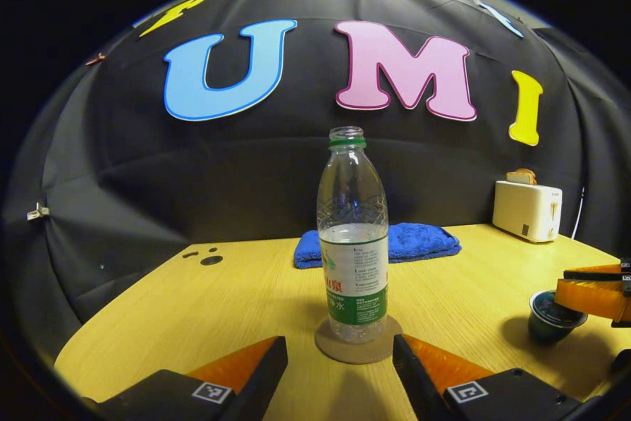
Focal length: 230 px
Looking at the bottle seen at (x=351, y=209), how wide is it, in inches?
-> 1.1 inches
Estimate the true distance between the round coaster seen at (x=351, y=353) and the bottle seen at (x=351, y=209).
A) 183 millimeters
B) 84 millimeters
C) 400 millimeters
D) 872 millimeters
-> B
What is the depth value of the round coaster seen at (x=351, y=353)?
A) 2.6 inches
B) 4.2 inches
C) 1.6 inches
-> B
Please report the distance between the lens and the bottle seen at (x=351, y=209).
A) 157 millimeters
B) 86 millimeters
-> B
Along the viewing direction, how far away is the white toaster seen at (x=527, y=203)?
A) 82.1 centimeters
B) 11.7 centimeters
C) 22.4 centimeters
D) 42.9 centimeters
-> C
